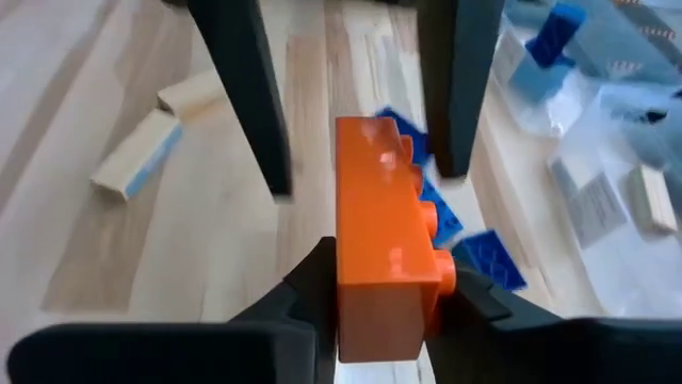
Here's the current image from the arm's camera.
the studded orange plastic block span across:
2.0 cm
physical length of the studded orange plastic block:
6.7 cm
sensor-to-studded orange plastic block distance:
6.7 cm
